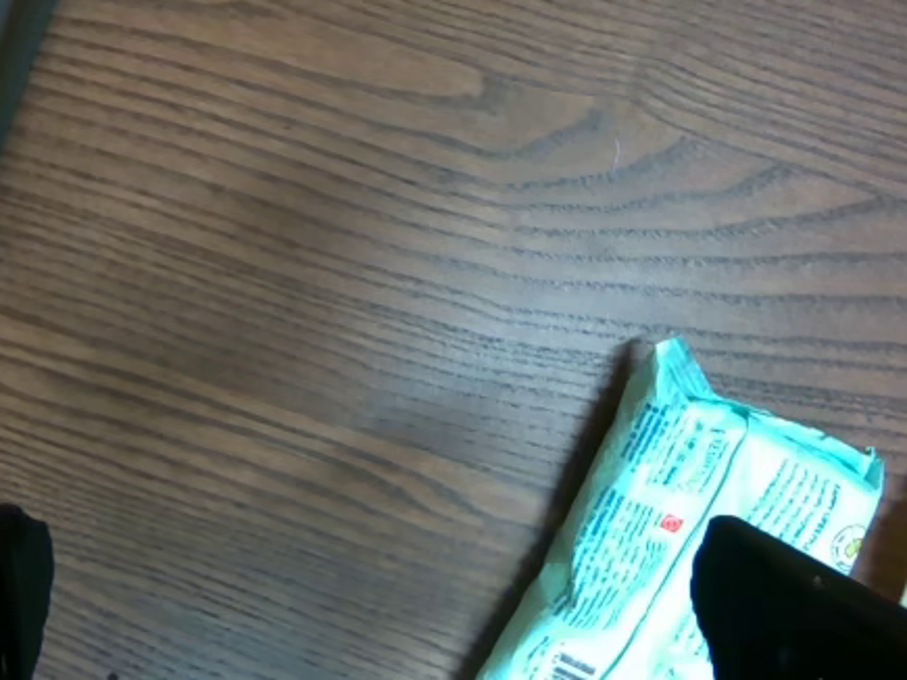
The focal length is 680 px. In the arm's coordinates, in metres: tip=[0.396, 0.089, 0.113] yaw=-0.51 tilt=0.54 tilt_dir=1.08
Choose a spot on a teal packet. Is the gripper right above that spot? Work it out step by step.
Teal packet: at (703, 459)
Spot straight below the gripper: (367, 444)
Offset right in the picture ≈ 0.090 m
Offset up in the picture ≈ 0.000 m
Picture right, in the arm's axes = (cos(yaw), sin(yaw)) = (cos(-0.51), sin(-0.51)) = (0.873, -0.488)
Picture up, in the arm's axes = (-sin(yaw), cos(yaw)) = (0.488, 0.873)
Move = offset right * picture right + offset up * picture up = 0.090 * (0.873, -0.488) + 0.000 * (0.488, 0.873) = (0.079, -0.044) m
Goal = tip + move = (0.396, 0.089) + (0.079, -0.044) = (0.475, 0.045) m
Distance to move = sqrt(0.079^2 + (-0.044)^2) = 0.090 m
Lined up (within 0.02 m)? 0.090 >= 0.02, so no
